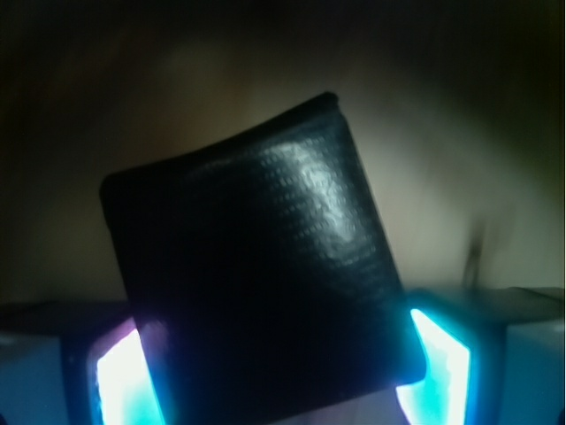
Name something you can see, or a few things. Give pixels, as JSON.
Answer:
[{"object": "black box", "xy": [256, 275]}]

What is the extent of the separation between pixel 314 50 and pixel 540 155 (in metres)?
0.06

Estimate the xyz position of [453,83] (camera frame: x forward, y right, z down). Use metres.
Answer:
(0.065, 0.043, -0.031)

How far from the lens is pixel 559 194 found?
0.07m

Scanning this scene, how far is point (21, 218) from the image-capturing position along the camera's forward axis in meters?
0.07

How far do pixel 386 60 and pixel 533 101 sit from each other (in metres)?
0.04

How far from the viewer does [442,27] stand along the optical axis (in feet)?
0.21

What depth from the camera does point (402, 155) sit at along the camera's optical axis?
6.9 cm

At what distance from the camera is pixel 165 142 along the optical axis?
0.07 m

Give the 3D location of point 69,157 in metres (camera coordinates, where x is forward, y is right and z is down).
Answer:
(0.070, -0.050, -0.015)

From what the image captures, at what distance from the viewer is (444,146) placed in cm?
6.8

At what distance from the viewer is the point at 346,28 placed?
0.07 m

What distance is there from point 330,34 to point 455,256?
0.202 ft

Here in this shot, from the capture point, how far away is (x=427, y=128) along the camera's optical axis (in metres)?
0.07
